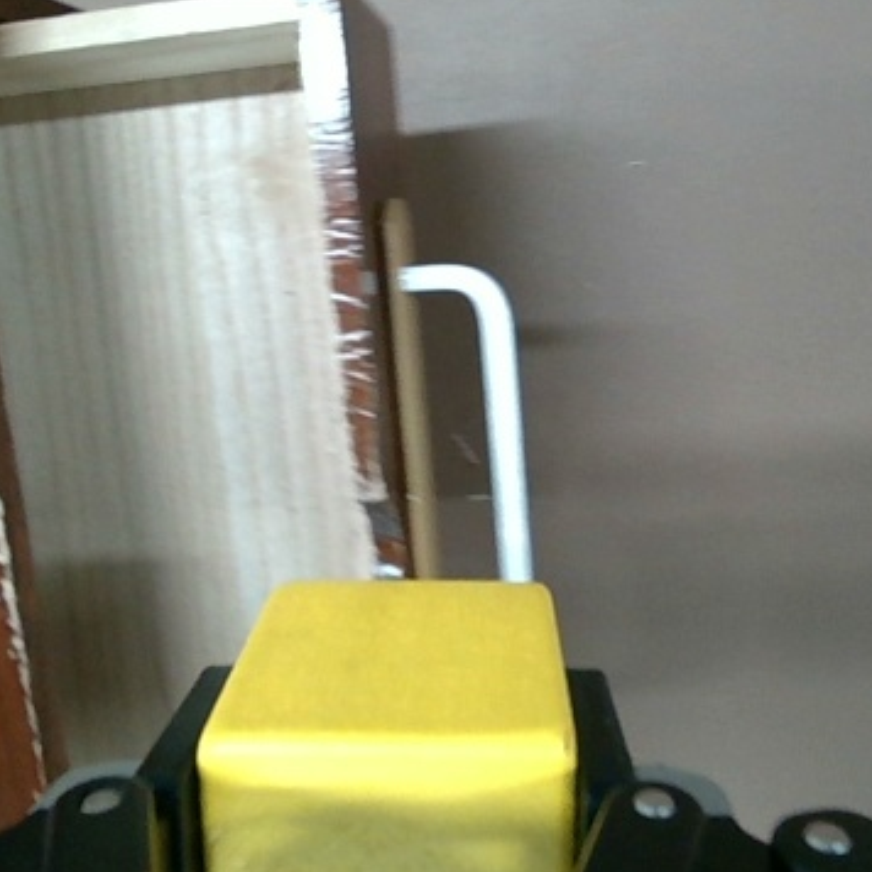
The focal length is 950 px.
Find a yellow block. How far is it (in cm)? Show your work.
Pixel: (388, 731)
Edges: (199, 771), (576, 771)
Span in pixels = 576 - 199 = 377 px
Physical span ~ 5.1 cm
Distance from the camera = focal length * physical span / span in pixels = 950 * 5.1 / 377 = 12.9 cm
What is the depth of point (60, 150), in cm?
31.7
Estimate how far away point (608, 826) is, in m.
0.111
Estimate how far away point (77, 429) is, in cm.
33.3
